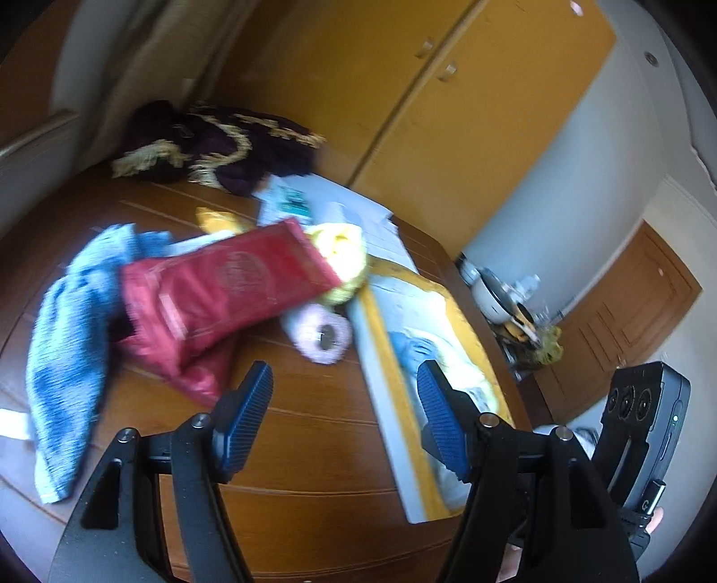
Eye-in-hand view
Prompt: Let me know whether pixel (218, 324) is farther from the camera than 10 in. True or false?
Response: False

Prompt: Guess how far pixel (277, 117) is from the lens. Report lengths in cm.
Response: 46.3

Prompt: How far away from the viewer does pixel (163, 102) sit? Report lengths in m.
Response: 0.263

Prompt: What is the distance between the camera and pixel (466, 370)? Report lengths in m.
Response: 0.277

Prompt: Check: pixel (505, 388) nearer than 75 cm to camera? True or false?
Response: True

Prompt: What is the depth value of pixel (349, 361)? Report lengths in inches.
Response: 10.4

